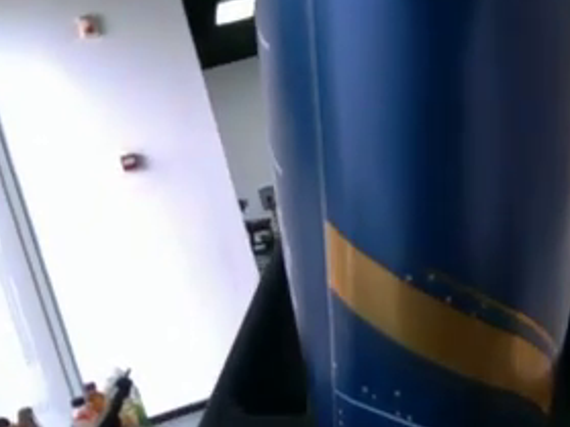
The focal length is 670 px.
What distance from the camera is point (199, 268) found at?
4.537 metres

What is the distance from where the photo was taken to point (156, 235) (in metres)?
4.515

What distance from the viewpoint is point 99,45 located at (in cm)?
445.5

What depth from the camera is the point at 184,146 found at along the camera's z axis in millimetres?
4526
